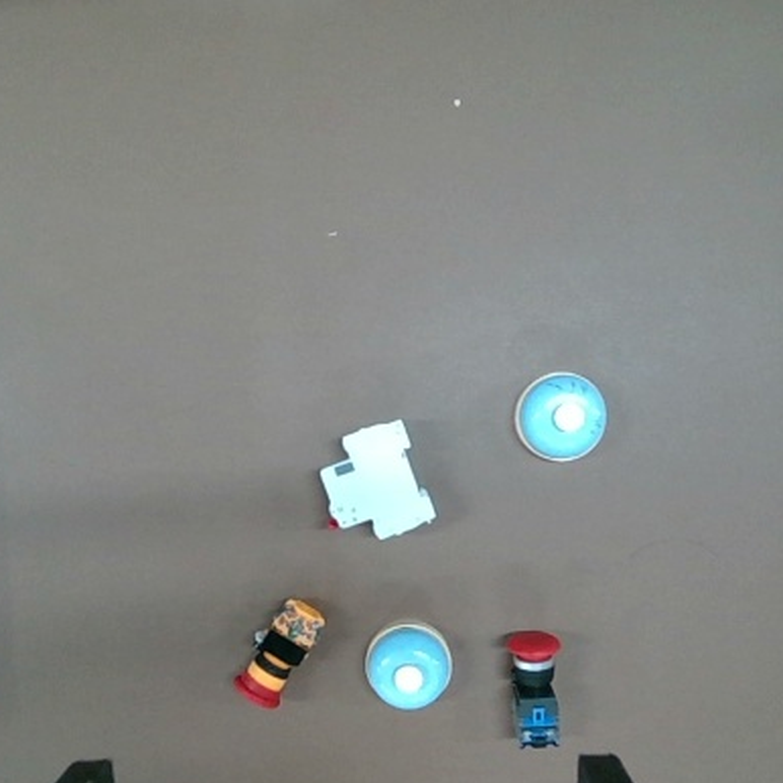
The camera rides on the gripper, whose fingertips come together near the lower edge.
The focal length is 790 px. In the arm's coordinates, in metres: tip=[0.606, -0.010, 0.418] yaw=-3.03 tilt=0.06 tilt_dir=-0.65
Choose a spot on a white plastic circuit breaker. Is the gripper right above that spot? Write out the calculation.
White plastic circuit breaker: at (374, 487)
Going straight down, the gripper lands at: (402, 530)
Offset right in the picture ≈ -0.020 m
Offset up in the picture ≈ 0.030 m
Picture right, in the arm's axes = (cos(yaw), sin(yaw)) = (cos(-3.03), sin(-3.03)) = (-0.994, -0.111)
Picture up, in the arm's axes = (-sin(yaw), cos(yaw)) = (0.111, -0.994)
Move = offset right × picture right + offset up × picture up = -0.020 × (-0.994, -0.111) + 0.030 × (0.111, -0.994) = (0.023, -0.028) m
Target = tip + move = (0.606, -0.010) + (0.023, -0.028) = (0.629, -0.038) m
Distance to move = √(0.023² + (-0.028)²) = 0.036 m
Lined up (within 0.02 m)? 0.036 ≥ 0.02, so no
